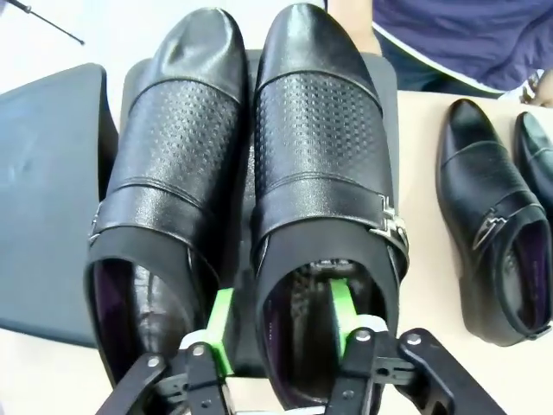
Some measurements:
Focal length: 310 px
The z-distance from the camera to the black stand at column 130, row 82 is 21.4 cm.
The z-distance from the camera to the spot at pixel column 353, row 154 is 14.9 cm.
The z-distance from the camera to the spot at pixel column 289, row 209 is 12.6 cm.
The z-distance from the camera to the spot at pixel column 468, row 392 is 6.3 cm.
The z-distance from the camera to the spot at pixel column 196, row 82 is 16.9 cm.
